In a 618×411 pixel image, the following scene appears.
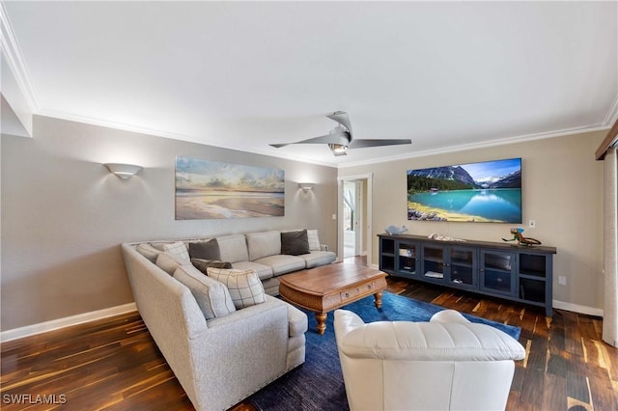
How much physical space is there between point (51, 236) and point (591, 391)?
201 inches

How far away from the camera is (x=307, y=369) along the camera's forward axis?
2.07 meters

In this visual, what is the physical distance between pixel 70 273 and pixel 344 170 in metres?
4.98

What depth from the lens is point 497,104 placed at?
2508mm

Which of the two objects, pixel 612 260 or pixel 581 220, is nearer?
pixel 612 260

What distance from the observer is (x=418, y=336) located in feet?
3.31

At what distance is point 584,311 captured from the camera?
3131 mm

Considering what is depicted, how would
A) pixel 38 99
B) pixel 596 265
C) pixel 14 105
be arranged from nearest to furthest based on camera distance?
pixel 14 105, pixel 38 99, pixel 596 265

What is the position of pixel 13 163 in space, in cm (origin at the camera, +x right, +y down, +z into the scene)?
(-301, -43, 254)

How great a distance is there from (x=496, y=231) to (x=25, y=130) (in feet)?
19.5

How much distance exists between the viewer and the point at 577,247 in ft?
10.5

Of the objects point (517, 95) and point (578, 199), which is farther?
point (578, 199)

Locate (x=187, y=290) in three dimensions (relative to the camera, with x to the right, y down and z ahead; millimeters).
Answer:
(-724, 511, 1490)

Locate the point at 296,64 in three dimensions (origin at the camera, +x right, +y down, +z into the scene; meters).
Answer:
(-0.09, -1.03, 1.81)

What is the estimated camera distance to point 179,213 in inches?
142

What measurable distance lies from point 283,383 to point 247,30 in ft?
8.05

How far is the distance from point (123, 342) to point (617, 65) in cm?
480

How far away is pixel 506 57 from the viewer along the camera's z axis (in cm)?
173

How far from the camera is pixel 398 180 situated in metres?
4.96

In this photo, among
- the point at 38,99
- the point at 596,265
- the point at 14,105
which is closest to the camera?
the point at 14,105

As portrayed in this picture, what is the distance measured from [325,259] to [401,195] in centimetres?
201

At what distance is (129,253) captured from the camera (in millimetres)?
2639

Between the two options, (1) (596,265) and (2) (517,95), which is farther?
(1) (596,265)
